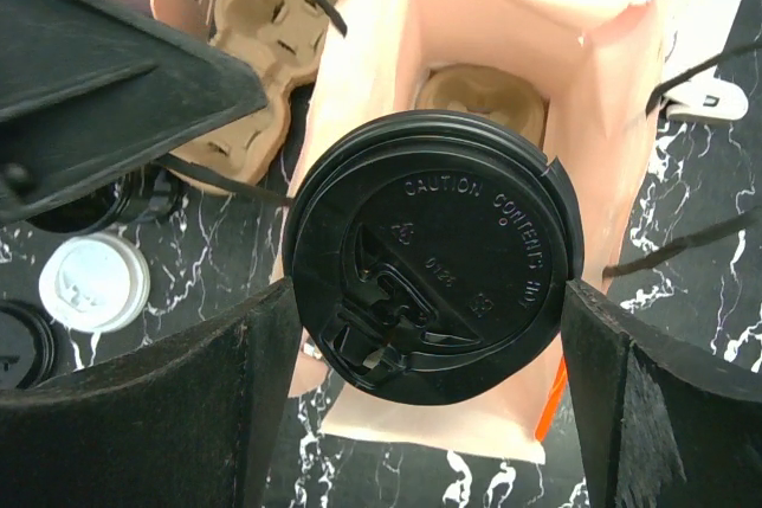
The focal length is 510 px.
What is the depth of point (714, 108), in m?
0.45
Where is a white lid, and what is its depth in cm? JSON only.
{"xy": [96, 271], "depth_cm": 45.1}
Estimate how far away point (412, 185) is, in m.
0.14
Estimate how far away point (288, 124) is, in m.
0.43
